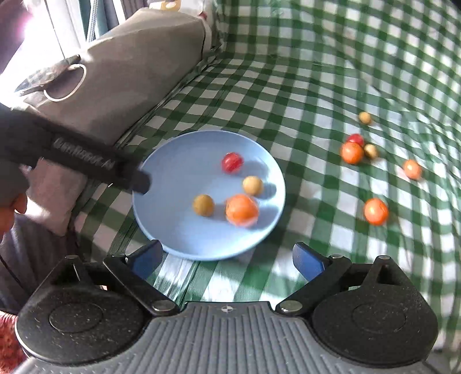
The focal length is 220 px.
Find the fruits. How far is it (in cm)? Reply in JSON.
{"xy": [241, 210], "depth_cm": 23.8}
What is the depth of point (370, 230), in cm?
24.9
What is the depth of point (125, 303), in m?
0.05
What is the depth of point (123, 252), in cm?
24.0
